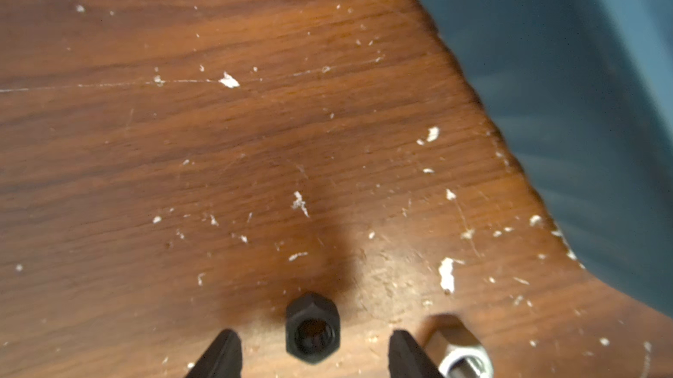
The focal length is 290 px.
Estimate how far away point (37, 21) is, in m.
0.096
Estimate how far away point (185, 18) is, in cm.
10.1
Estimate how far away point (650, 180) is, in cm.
6.4
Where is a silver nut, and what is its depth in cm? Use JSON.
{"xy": [463, 369], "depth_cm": 12.0}
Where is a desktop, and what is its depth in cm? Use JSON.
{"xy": [120, 158], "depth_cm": 10.4}
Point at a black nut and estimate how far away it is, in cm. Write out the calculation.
Position in the image: (312, 342)
Opposite edges: (285, 328), (340, 328)
Size in the image = 340 − 285 = 55 px
Real size ≈ 2.0 cm
Distance = focal length × real size ÷ size in the image = 290 × 2.0 ÷ 55 = 10.5 cm
